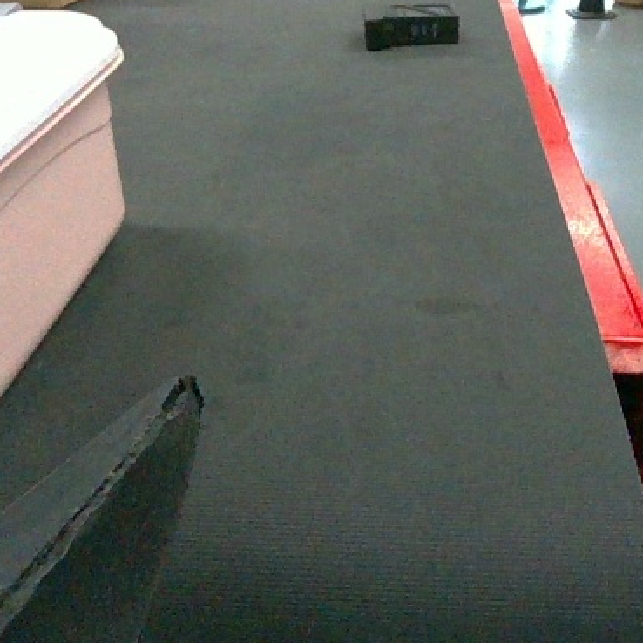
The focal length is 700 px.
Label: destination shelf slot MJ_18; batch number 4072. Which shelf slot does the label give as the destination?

Shelf slot MJ_18

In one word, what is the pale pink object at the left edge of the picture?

Bin

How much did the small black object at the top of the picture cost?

Can't tell from the photo.

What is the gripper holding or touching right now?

The gripper doesn't appear to be holding or touching any object.

